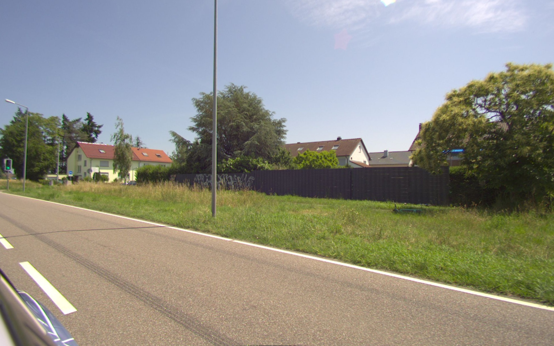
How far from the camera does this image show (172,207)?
13521mm

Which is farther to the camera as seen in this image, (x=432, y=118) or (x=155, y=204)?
(x=155, y=204)

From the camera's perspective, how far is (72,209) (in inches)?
563

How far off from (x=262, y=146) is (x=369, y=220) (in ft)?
65.3

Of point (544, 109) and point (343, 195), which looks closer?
point (544, 109)

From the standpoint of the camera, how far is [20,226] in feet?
29.9

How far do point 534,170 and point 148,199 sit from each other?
18758mm

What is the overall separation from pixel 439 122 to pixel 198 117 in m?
23.5

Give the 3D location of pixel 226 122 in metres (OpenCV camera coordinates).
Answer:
(-4.47, -4.68, 28.22)

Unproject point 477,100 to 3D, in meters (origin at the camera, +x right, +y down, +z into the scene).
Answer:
(7.95, -2.70, 11.17)

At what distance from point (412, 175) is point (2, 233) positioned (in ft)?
56.3

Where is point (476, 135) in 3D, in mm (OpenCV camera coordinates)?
(9303, -1637, 13148)

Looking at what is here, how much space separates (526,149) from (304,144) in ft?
174

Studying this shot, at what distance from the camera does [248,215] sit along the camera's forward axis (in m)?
9.27

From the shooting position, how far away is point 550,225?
7.04 meters

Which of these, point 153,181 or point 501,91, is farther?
point 153,181

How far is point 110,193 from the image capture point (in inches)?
898

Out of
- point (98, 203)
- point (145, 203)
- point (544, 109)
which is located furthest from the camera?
point (98, 203)

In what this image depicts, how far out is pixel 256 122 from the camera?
28.8m

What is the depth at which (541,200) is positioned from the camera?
40.8 feet

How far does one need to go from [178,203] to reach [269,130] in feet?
46.1

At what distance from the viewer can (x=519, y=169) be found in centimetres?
1029

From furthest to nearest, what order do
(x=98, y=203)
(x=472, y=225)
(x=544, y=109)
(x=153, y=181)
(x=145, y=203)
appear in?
(x=153, y=181) → (x=98, y=203) → (x=145, y=203) → (x=544, y=109) → (x=472, y=225)
